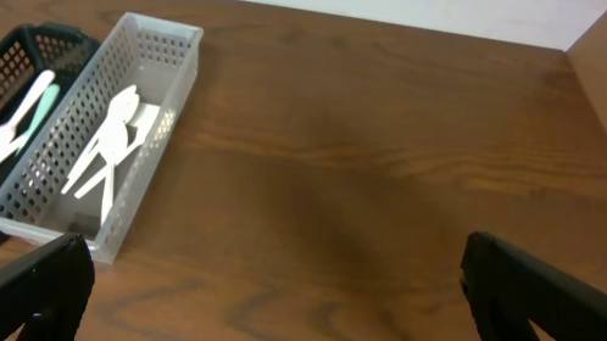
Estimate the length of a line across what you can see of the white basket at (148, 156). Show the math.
Physical size ≈ 13.9 cm
Edges: (55, 109), (161, 157)
Size in the image = sqrt((161 - 55)^2 + (157 - 109)^2) = 116 px
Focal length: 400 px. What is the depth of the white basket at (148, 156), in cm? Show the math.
Depth = focal length * physical size / size in the image = 400 * 13.9 / 116 = 47.9 cm
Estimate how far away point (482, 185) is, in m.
0.56
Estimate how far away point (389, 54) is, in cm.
72.0
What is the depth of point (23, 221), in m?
0.44
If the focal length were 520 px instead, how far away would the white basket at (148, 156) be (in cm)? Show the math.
Depth = focal length * physical size / size in the image = 520 * 13.9 / 116 = 62.3 cm
